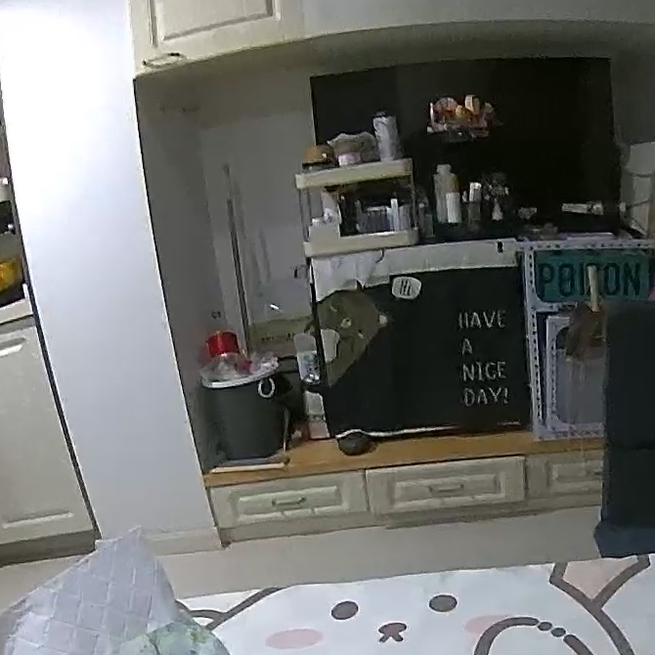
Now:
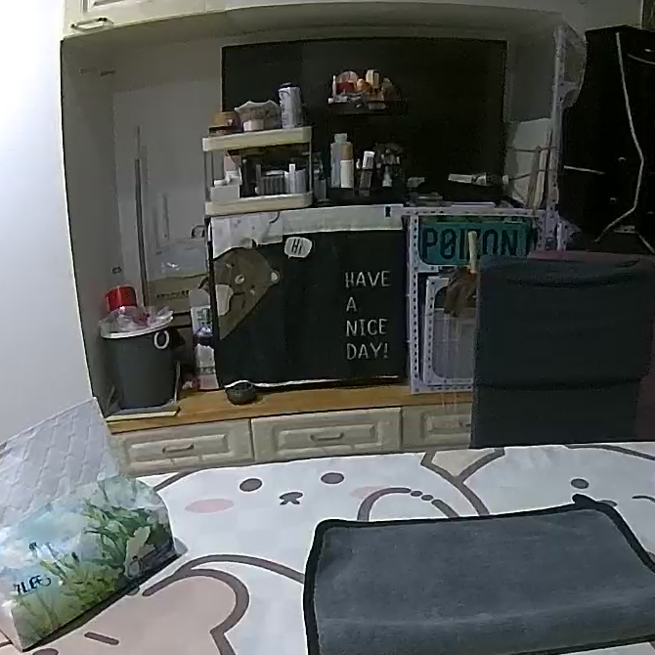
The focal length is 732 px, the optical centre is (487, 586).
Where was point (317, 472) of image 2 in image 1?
[424, 594]
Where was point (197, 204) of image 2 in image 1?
[297, 244]
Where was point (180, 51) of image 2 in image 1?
[264, 83]
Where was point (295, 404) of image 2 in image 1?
[412, 453]
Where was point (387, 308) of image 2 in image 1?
[505, 350]
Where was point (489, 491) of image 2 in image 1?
[633, 620]
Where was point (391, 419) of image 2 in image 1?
[514, 469]
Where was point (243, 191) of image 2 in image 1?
[344, 229]
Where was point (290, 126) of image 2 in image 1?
[389, 159]
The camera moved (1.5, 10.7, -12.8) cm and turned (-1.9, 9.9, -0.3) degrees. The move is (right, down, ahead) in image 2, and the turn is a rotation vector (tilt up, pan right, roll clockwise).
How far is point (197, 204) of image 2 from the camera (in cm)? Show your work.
Same point in image 1: (297, 244)
Lens distortion: too large to triangulate
Depth: about 214.9 cm
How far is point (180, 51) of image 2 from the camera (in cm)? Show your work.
Same point in image 1: (264, 83)
Lens distortion: too large to triangulate
Depth: about 178.5 cm
